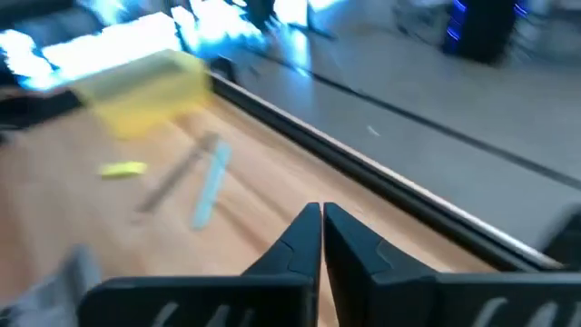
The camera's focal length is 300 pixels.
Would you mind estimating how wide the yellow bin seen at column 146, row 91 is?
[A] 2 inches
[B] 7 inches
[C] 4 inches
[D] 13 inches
B
